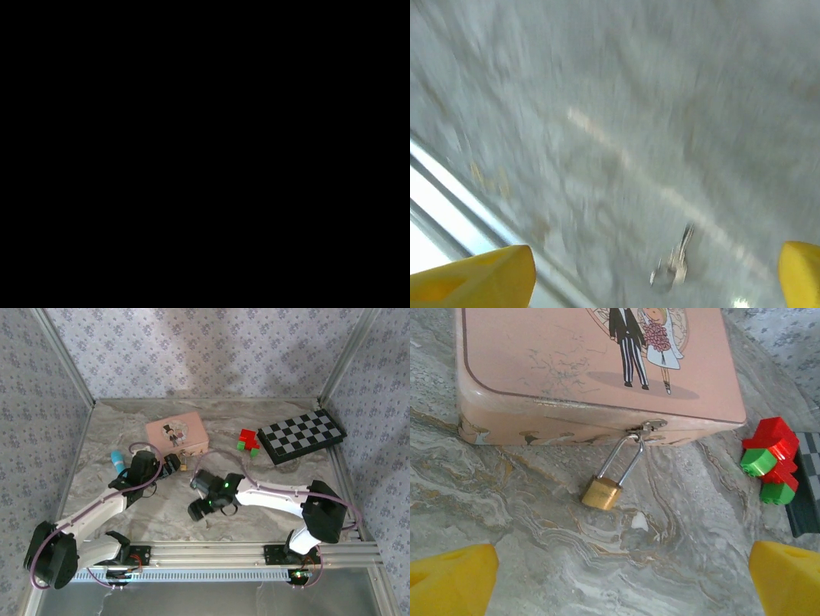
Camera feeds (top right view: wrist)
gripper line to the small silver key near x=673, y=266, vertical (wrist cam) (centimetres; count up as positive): -6.1
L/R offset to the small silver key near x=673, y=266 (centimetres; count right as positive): +1.0
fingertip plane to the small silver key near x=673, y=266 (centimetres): 5.3
